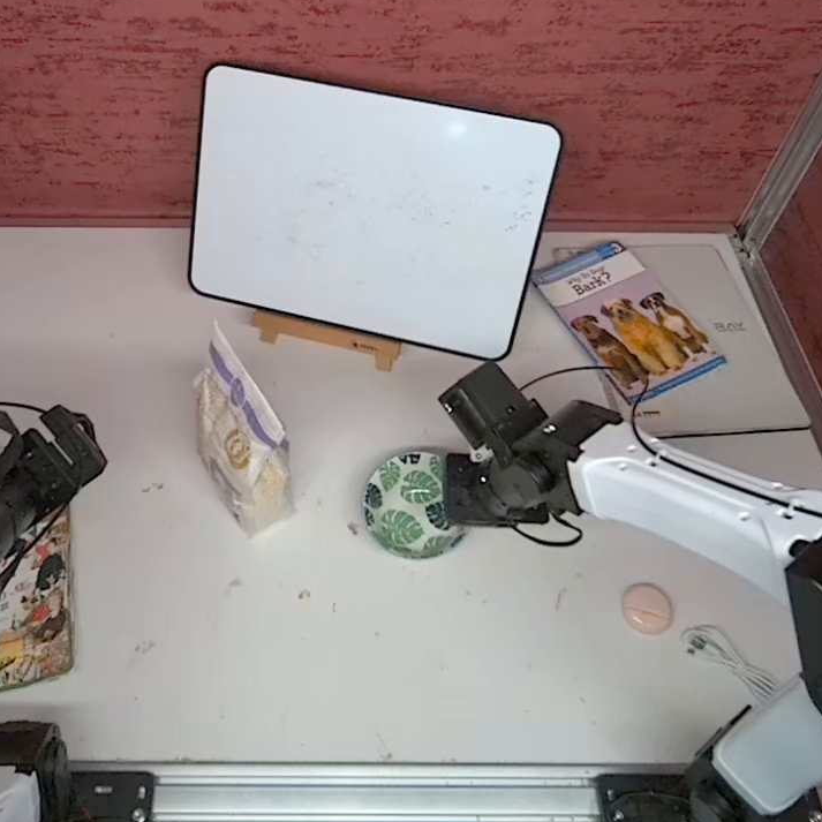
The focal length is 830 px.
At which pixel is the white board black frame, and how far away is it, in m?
(419, 221), 0.983 m
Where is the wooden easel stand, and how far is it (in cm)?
(384, 352), 104.2 cm
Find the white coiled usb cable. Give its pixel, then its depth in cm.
(700, 639), 84.9 cm
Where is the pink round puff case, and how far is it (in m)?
(649, 608), 0.871 m
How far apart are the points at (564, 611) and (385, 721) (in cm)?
21.9
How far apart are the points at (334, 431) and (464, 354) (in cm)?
18.6
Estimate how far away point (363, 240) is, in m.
1.00
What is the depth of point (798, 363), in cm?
114.4
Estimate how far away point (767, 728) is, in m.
0.58
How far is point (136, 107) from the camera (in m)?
1.11
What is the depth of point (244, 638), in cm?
85.9
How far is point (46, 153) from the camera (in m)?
1.18
